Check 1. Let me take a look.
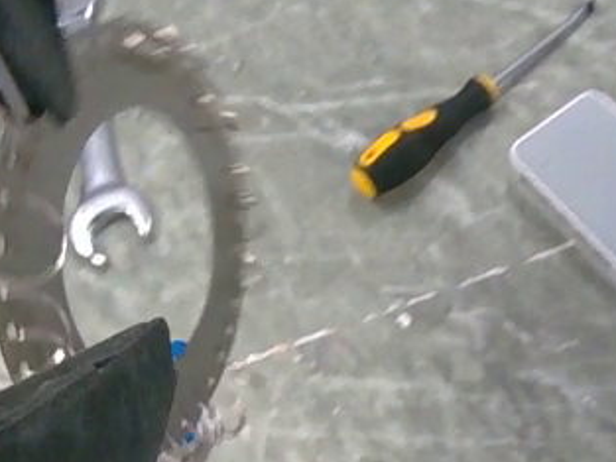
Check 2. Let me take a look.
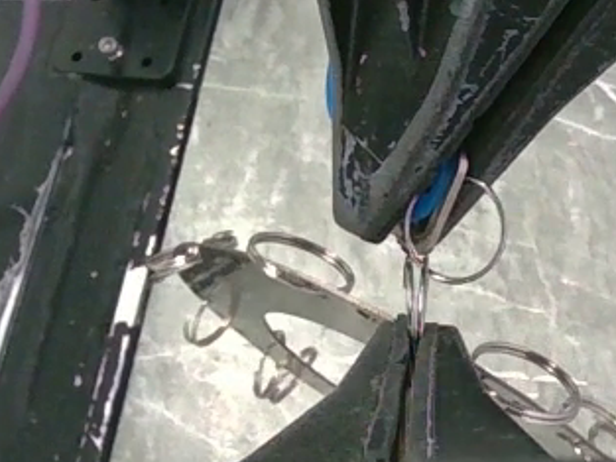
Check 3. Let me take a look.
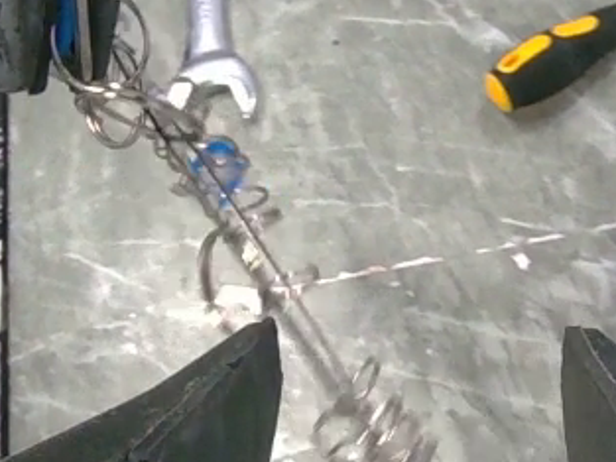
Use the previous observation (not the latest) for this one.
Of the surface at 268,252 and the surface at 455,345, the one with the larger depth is the surface at 268,252.
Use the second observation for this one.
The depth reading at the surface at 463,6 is 0.110 m.
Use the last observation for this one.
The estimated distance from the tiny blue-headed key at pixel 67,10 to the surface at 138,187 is 0.309 m.
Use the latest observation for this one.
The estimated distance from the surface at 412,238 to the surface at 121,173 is 0.158 m.
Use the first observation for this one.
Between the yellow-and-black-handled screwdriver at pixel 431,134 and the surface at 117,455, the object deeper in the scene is the yellow-and-black-handled screwdriver at pixel 431,134.
